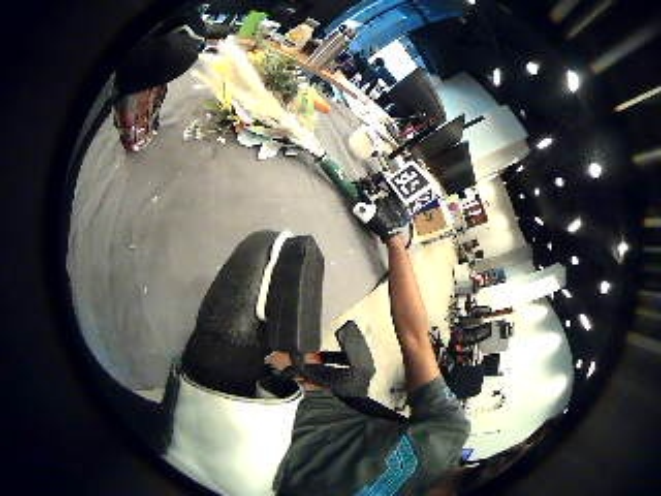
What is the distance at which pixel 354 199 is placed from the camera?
0.411 meters

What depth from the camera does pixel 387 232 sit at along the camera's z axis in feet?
1.287
